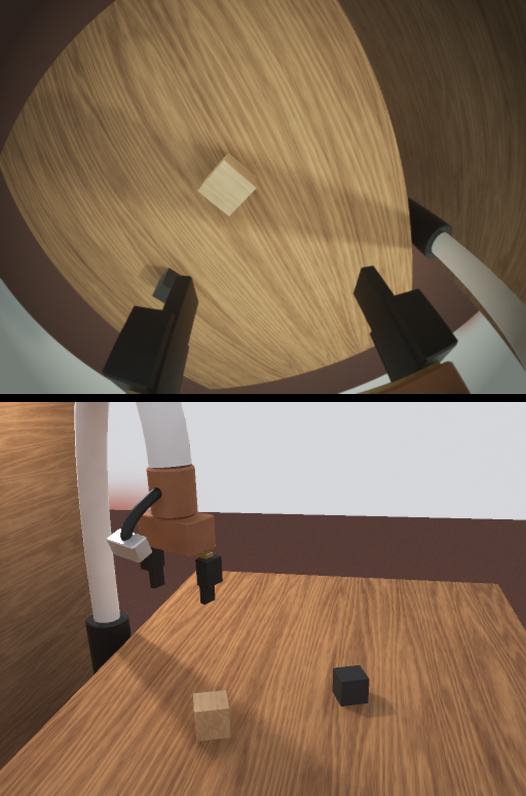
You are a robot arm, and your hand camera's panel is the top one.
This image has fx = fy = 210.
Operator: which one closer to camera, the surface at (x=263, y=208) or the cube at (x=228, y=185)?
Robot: cube at (x=228, y=185)
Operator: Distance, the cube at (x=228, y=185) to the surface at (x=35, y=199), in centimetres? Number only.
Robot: 45.9
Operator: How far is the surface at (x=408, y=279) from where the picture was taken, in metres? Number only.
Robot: 0.407
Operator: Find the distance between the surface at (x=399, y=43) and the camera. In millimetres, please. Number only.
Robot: 377
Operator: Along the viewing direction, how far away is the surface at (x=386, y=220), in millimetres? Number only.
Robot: 337
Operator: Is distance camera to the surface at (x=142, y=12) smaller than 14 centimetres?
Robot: No
